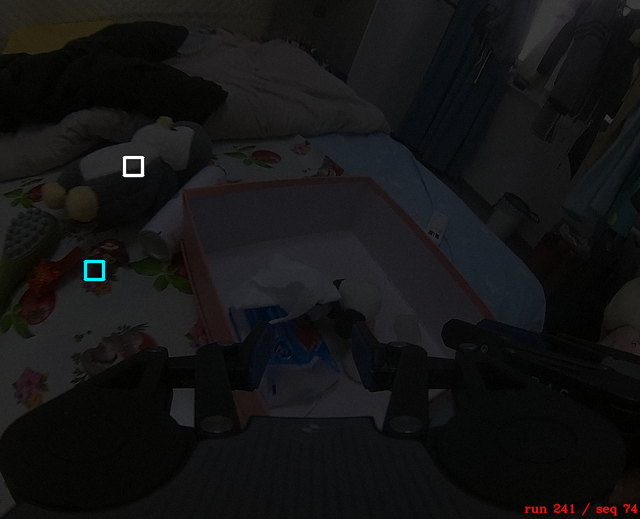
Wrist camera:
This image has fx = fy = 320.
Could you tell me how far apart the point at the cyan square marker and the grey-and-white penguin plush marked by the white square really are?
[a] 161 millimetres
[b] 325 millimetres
[a]
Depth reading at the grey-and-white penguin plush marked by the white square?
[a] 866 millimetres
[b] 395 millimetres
[b]
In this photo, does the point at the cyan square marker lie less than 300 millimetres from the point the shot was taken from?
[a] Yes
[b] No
[b]
